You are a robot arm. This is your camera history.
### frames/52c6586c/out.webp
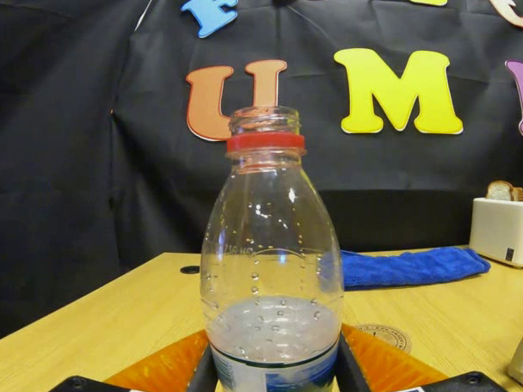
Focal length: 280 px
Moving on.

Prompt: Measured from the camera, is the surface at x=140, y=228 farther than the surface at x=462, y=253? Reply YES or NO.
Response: YES

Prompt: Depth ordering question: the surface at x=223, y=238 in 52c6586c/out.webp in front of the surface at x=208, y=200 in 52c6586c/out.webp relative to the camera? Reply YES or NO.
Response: YES

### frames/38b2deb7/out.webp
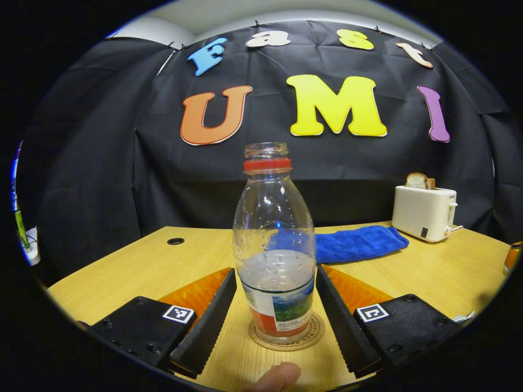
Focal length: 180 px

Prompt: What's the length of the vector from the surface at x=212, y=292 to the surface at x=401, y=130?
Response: roughly 70.1 cm

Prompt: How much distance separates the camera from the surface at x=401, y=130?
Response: roughly 41.7 cm

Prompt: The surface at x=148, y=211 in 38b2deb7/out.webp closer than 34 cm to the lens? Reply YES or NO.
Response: NO

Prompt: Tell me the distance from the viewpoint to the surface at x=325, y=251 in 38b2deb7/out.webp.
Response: roughly 31.2 cm

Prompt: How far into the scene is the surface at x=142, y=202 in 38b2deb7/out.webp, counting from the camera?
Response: roughly 61.7 cm

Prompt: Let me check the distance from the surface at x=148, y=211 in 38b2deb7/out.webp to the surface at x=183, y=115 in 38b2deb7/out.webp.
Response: roughly 46.9 cm

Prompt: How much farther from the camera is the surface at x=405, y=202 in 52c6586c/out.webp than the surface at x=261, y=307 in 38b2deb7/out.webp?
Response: 49.6 cm

